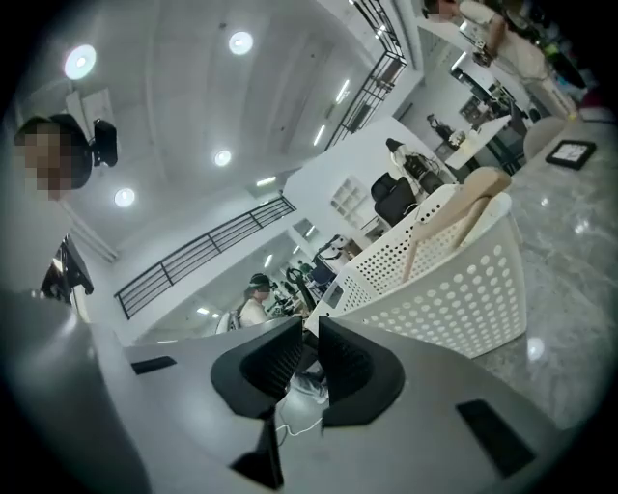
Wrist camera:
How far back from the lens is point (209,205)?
about 4.311 meters
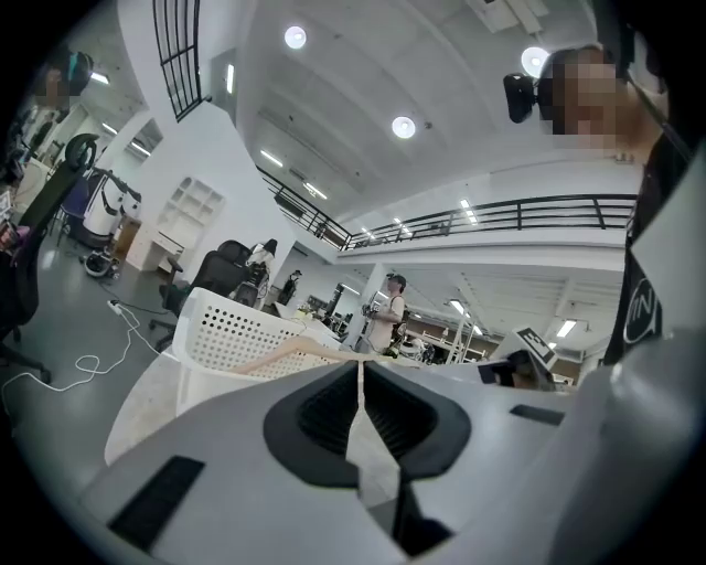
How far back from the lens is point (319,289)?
about 6.057 meters
